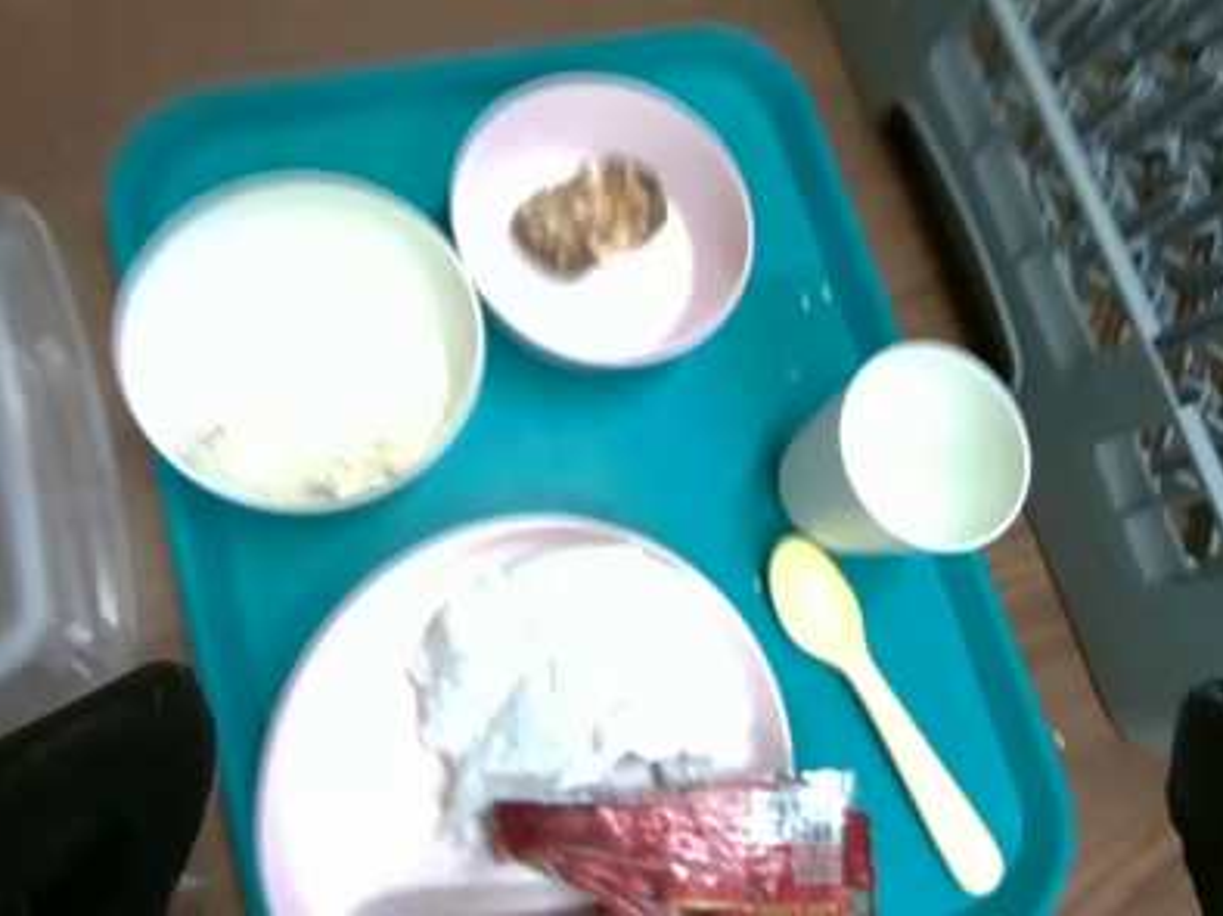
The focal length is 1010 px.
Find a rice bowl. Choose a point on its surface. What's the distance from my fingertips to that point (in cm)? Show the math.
Where the fingertips would meet: pixel (684, 717), depth ≈ 9.5 cm
Rice bowl: pixel (296, 340), depth ≈ 38.2 cm
Forward = object depth − fingertip depth = 38.2 − 9.5 = 28.7 cm
Right of the fingertips ≈ -15.0 cm
Down from the fingertips ≈ -4.1 cm
Total distance = √(forward² + right² + down²) = √(28.7² + (-15.0)² + (-4.1)²) = 32.6 cm
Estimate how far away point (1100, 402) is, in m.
0.415
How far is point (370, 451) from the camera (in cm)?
37.0
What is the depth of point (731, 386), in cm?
44.0
